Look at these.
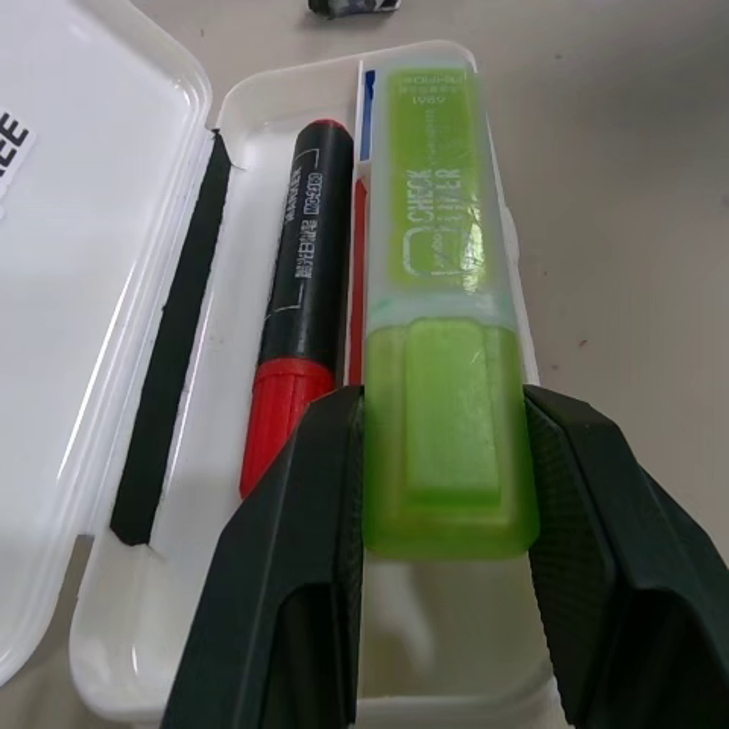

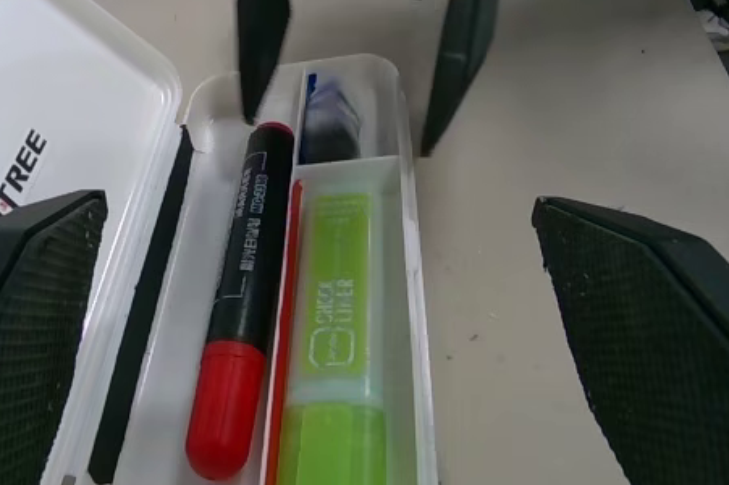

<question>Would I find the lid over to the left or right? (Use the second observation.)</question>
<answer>Left.</answer>
